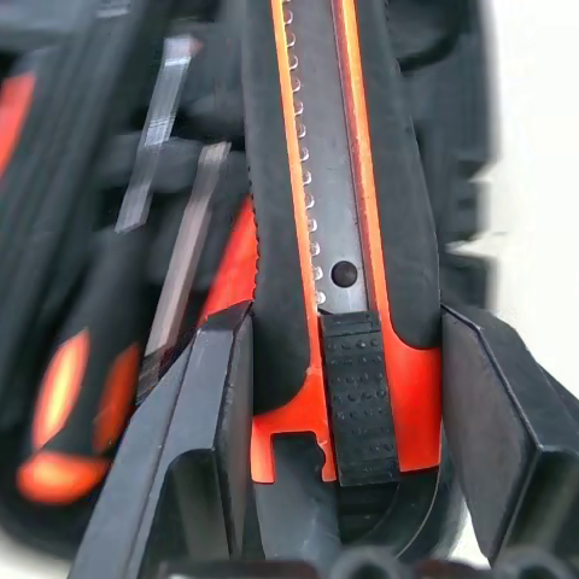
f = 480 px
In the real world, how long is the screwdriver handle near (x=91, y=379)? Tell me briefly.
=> I'd put the screwdriver handle near (x=91, y=379) at 86 mm.
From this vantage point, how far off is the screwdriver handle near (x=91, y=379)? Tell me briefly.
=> Estimated at 142 mm.
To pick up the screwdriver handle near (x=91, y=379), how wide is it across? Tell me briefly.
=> Just about 26 mm.
